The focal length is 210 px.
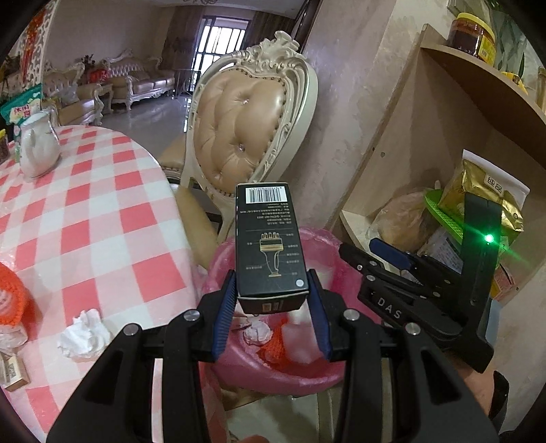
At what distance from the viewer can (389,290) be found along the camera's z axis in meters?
0.124

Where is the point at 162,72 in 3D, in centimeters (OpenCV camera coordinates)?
(-261.7, -363.0, 351.3)

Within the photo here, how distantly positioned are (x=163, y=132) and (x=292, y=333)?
119.52 inches

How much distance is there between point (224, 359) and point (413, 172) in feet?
1.397

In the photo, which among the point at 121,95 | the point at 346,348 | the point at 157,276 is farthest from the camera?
the point at 121,95

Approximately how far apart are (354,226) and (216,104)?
0.504m

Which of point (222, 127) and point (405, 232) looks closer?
point (405, 232)

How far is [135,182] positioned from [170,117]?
3.499 metres

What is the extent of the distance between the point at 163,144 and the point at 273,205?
262.5 centimetres

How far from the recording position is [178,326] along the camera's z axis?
0.066 m

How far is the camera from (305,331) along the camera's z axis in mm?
302

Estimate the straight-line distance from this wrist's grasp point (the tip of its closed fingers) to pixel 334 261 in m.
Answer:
0.229

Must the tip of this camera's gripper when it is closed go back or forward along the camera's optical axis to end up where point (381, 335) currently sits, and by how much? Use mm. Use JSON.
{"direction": "back", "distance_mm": 65}

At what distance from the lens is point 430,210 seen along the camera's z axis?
0.762 ft

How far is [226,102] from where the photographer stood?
0.503 m

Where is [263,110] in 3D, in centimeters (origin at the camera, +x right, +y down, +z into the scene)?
(-2.0, -26.9, 44.4)

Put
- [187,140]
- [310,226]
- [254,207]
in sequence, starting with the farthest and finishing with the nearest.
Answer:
[187,140]
[310,226]
[254,207]

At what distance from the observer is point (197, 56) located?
371.2cm

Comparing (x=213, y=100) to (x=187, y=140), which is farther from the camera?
(x=187, y=140)

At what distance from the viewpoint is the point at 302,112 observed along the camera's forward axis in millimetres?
376

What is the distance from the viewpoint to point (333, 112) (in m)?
0.373

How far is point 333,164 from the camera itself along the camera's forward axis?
1.204 ft

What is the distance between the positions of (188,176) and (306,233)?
2.077 feet

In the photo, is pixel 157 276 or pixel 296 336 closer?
pixel 157 276

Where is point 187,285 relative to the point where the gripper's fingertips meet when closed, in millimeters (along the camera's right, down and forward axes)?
(-99, 38, 97)

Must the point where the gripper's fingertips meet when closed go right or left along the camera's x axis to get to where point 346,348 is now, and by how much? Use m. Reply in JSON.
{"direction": "right", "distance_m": 0.027}

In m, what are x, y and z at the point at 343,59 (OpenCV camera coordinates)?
(0.163, -0.374, 0.347)
